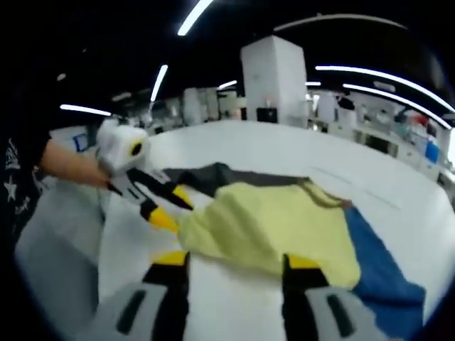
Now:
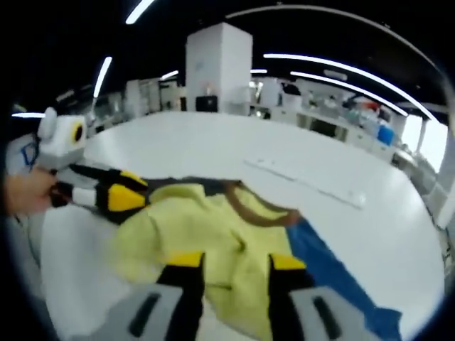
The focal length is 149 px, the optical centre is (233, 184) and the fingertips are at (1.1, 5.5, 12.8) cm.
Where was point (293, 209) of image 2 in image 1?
[348, 200]
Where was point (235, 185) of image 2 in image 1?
[305, 180]
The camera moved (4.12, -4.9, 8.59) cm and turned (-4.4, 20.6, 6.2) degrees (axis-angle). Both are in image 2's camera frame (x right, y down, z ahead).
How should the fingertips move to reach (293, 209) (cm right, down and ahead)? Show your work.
In image 1: (348, 200)
Lens distortion: large, but it has little effect on this depth
Without the rotation = (348, 200) rotated by (4.4, -20.6, -6.2) degrees = (279, 179)
Disparity in y = 179 - 209 = -30 px
Pixels from centre = 179 - 184 = -5 px
Depth = (focal length · move down - pixels from centre · move ahead) / disparity = (149 · (-4.9) - (-5) · 8.59) / (-30) = (-730.1 - (-42.95)) / (-30) = -687.15 / (-30) = 22.9 cm
Right of the camera ≈ 10.0 cm
Down from the camera ≈ 4.2 cm
Offset = (right, down, depth) - fingertips = (10.0, 4.2, 22.9) - (1.1, 5.5, 12.8) = (8.9, -1.3, 10.1) cm
If I closed now, would that point be between the fingertips? no
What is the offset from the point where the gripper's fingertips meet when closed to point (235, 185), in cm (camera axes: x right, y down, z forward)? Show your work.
In image 1: (305, 180)
Lens distortion: too large to triangulate
Estimated depth ≈ 27.6 cm
Right of the camera = (x - centre x) · depth / focal length = (235 - 233) · 27.6 / 149 = 0.4 cm
Down from the camera = (y - centre y) · depth / focal length = (185 - 184) · 27.6 / 149 = 0.2 cm
Offset = (right, down, depth) - fingertips = (0.4, 0.2, 27.6) - (1.1, 5.5, 12.8) = (-0.7, -5.3, 14.8) cm
If I closed now, would that point be between the fingertips? no
